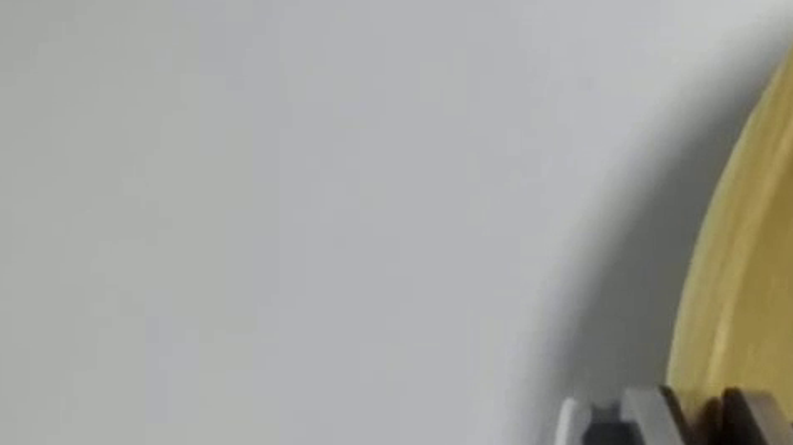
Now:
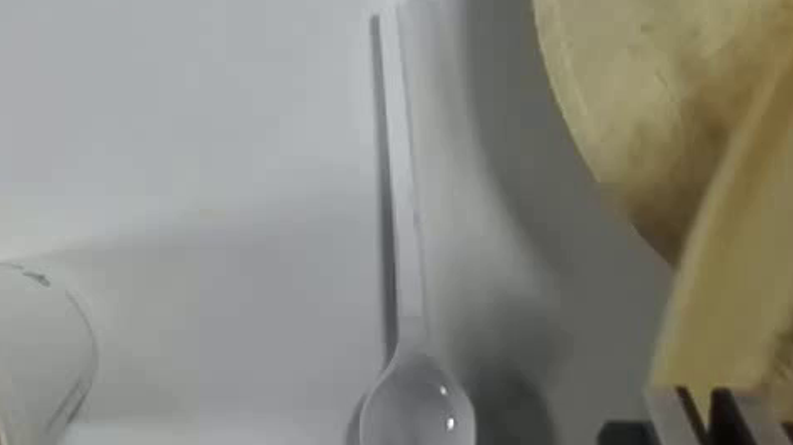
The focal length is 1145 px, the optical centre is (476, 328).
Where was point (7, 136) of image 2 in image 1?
out of view
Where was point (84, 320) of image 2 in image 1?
out of view
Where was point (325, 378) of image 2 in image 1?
out of view
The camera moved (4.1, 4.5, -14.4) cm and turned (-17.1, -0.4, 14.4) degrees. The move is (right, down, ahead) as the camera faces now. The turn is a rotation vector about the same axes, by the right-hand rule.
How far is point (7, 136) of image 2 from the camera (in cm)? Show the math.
Match in image 1: out of view, so can't triangulate
Estimated depth: about 35.4 cm
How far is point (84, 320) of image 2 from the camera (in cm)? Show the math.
Match in image 1: out of view, so can't triangulate
Estimated depth: about 36.0 cm
